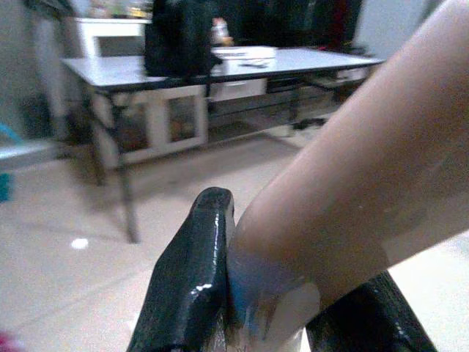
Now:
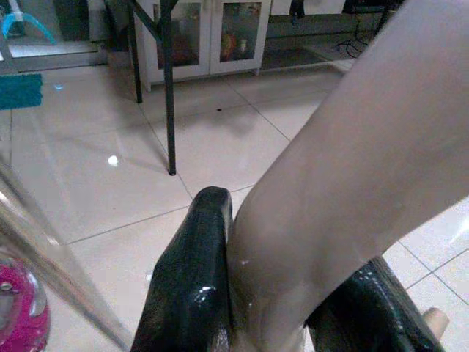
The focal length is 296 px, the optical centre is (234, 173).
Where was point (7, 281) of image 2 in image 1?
out of view
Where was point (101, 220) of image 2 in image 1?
[72, 292]
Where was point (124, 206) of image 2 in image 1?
[92, 276]
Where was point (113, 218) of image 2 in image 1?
[83, 288]
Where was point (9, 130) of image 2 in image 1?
out of view
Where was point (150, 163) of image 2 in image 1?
[113, 237]
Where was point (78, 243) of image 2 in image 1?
[51, 315]
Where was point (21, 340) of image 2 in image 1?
out of view
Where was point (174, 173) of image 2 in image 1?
[134, 242]
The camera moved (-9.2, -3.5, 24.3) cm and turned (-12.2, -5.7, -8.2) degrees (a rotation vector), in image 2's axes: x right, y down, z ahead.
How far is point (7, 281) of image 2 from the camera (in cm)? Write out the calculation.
Match in image 1: out of view, so can't triangulate
Estimated depth ≈ 61.5 cm
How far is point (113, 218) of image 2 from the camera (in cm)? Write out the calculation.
Match in image 1: (83, 288)
Lens distortion: small
Corrected for the turn = (83, 288) rotated by (12.2, 5.7, 8.2) degrees = (116, 199)
Parallax in y = 199 - 218 = -19 px
Pixels from centre = 199 - 173 = 26 px
Depth = (focal length * move down - pixels from centre * move ahead) / parallax = (296 * (-3.5) - 26 * 24.3) / (-19) = (-1036 - 631.8) / (-19) = -1667.8 / (-19) = 87.8 cm
